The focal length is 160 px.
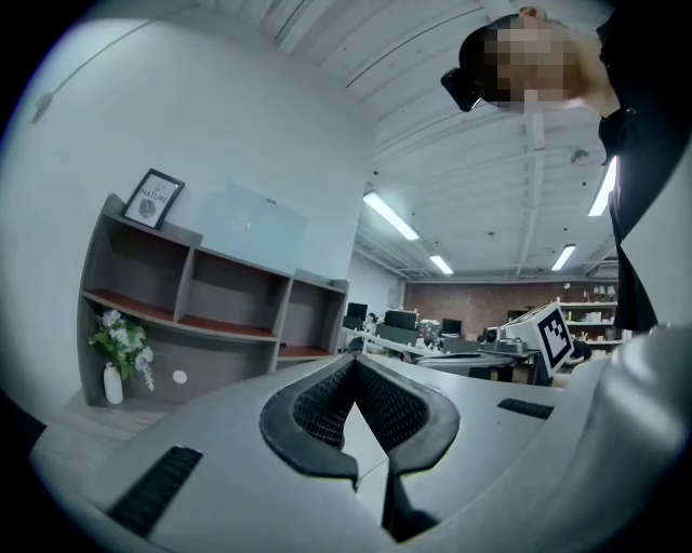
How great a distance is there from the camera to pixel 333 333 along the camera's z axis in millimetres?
685

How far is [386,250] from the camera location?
3974 mm

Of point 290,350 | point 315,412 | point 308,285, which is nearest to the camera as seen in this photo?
point 315,412

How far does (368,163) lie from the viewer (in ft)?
3.493

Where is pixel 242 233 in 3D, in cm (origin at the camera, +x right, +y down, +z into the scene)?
(-35.2, -13.6, 47.5)

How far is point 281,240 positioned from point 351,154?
2.725 ft

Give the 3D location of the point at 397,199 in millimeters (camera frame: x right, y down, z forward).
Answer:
(745, -1176, 2343)

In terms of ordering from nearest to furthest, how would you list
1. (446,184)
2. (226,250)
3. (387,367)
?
(387,367)
(226,250)
(446,184)

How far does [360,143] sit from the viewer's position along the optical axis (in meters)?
1.024

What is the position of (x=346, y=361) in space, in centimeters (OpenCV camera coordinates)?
(-0.2, 5.7, 10.1)

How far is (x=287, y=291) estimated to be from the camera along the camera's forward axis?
531 millimetres

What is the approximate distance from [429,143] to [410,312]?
93.97 inches

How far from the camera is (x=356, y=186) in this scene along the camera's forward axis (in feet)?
3.169

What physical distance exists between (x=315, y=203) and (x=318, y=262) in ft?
0.978

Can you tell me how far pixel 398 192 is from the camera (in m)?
2.191

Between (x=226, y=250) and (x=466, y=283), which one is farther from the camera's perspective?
(x=466, y=283)

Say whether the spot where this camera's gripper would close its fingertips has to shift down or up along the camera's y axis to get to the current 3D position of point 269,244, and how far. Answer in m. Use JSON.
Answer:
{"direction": "up", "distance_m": 0.160}

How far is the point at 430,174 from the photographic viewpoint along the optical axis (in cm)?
172.1

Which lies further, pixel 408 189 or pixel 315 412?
pixel 408 189

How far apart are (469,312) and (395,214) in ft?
13.513

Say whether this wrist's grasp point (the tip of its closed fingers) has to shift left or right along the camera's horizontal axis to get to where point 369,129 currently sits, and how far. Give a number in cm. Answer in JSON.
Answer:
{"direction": "right", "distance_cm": 16.2}

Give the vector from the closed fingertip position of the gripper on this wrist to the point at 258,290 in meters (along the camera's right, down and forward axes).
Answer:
(-0.357, 0.005, 0.472)

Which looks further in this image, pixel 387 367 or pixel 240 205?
pixel 240 205

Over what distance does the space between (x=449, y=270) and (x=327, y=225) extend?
166.79 inches

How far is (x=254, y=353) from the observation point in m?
0.539

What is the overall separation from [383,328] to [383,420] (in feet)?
9.451

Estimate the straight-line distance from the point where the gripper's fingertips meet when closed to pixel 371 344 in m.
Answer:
3.012
